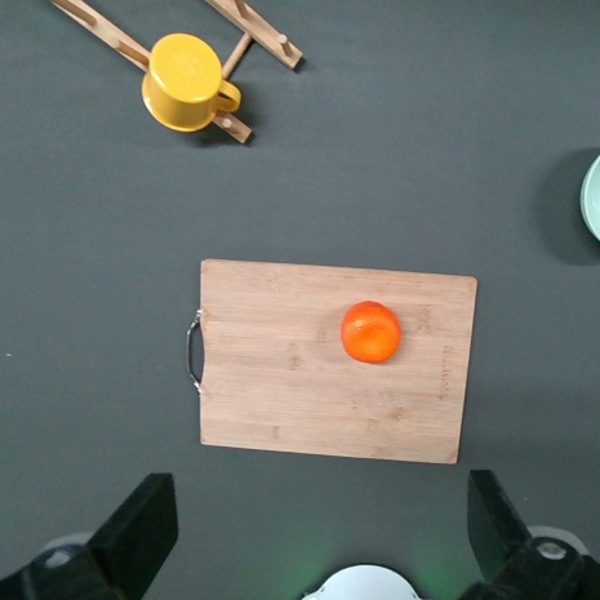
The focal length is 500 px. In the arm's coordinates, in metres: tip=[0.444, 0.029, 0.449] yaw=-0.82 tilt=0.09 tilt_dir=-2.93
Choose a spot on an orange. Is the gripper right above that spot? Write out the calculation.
Orange: at (369, 329)
Where the gripper would land: (361, 313)
Error right in the picture ≈ 0.009 m
Error up in the picture ≈ -0.015 m
Picture right, in the arm's axes = (cos(yaw), sin(yaw)) = (cos(-0.82), sin(-0.82)) = (0.682, -0.731)
Picture up, in the arm's axes = (-sin(yaw), cos(yaw)) = (0.731, 0.682)
Move = error right · picture right + error up · picture up = 0.009 · (0.682, -0.731) + (-0.015) · (0.731, 0.682) = (-0.005, -0.017) m
New position = tip + move = (0.444, 0.029) + (-0.005, -0.017) = (0.439, 0.012) m
Length of the move = √((-0.005)² + (-0.017)²) = 0.018 m
Lined up (within 0.02 m)? 0.018 < 0.02, so yes
